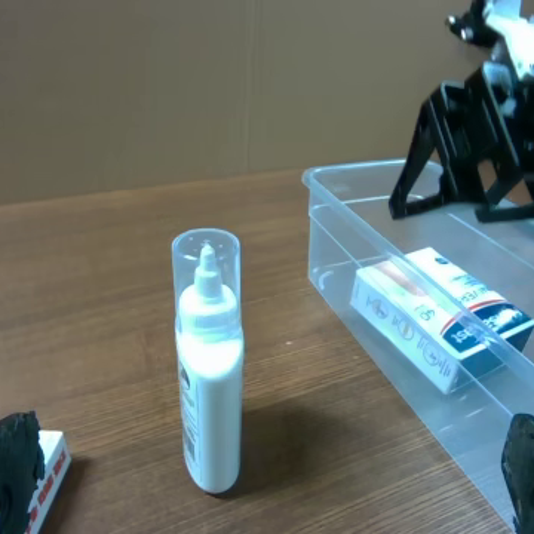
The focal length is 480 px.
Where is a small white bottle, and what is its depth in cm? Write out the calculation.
Pixel: (206, 260)
Edge pixels: (178, 362), (241, 360)
Size in pixels = √((241 - 178)² + (362 - 360)²) = 63 px
Actual size ≈ 2.9 cm
Distance = focal length × actual size / size in pixels = 480 × 2.9 / 63 = 22.1 cm
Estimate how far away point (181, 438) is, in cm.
28.7
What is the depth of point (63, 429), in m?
0.289
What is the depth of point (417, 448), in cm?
28.7
